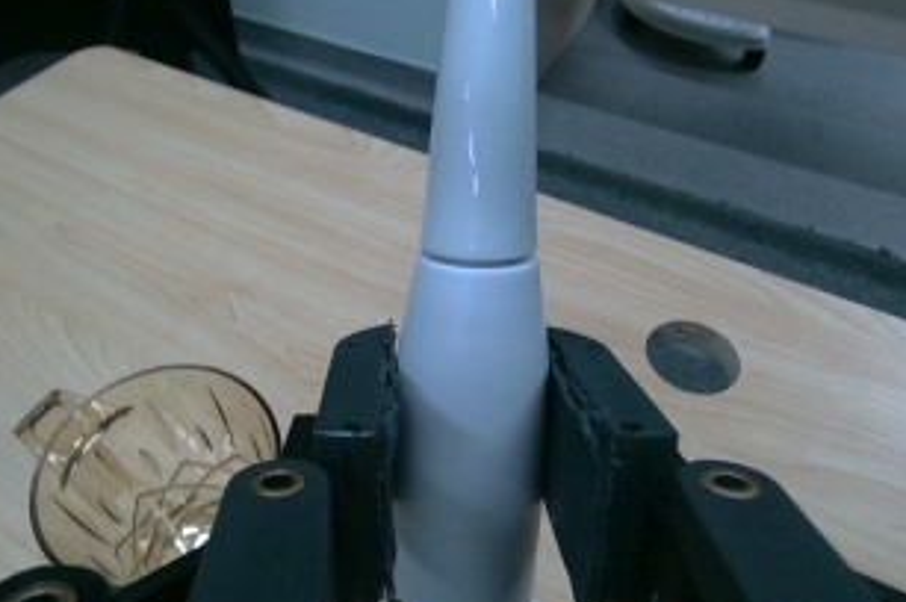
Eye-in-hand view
**4 cm wide hole, the round hole cover pass or not**
no

**Tell me the distance from the viewpoint to the mug. (in centimetres) Tell me briefly.**
Close to 25.3 cm.

